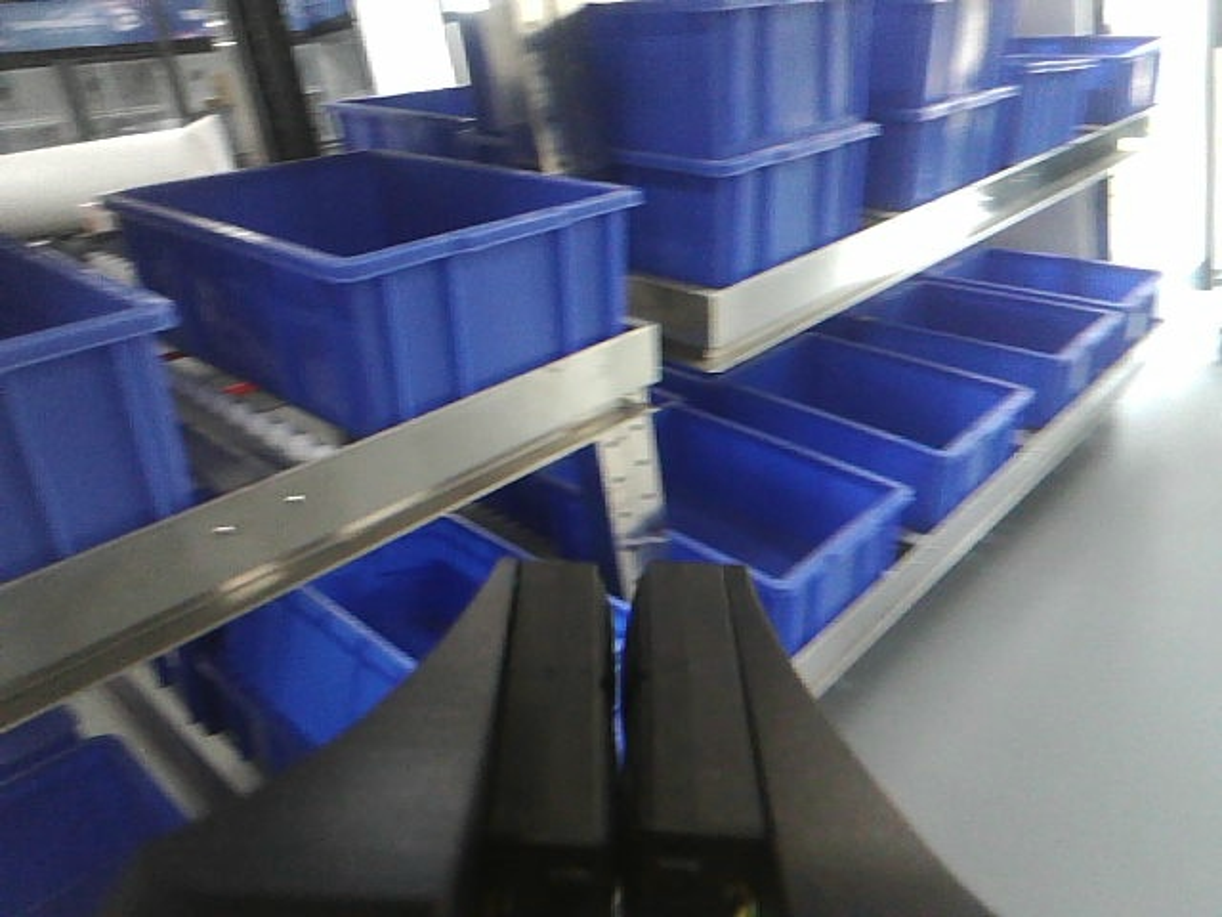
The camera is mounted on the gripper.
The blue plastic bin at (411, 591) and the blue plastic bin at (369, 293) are twenty-seven inches apart.
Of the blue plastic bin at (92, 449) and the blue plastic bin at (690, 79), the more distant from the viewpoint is the blue plastic bin at (690, 79).
